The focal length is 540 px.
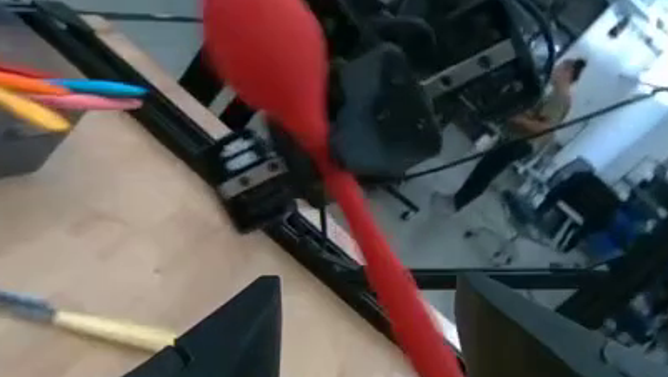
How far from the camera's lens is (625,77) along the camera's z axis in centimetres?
421.0

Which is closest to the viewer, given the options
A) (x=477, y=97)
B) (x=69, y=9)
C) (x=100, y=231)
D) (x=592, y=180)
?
(x=477, y=97)

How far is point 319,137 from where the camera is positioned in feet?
0.698

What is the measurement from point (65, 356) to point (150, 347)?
0.063 m

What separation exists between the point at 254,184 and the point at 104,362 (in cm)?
18.0

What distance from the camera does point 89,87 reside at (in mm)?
411

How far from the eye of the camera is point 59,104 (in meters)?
0.394

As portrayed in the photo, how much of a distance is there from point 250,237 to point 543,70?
0.428 meters

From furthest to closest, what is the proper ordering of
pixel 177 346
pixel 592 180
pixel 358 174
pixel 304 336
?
pixel 592 180
pixel 304 336
pixel 358 174
pixel 177 346

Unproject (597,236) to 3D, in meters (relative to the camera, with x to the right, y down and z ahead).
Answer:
(2.088, 0.380, 4.350)

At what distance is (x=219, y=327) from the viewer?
0.079m

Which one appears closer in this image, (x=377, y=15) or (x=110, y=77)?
(x=377, y=15)

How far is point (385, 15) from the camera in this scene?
28.4 cm

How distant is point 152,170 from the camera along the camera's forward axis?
1.927 feet

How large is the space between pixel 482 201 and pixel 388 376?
432.9 cm

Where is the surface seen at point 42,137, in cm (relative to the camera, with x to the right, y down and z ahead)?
(-23.2, -4.0, 41.9)

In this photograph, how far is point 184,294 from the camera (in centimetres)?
47.1

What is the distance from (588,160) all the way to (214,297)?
4.614 metres

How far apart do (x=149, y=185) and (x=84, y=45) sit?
0.240 m

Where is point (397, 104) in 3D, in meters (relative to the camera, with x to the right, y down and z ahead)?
(0.027, -0.037, 0.239)

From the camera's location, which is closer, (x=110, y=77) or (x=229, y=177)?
(x=229, y=177)

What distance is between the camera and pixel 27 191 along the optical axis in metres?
0.436

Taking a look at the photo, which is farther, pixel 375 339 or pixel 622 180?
pixel 622 180
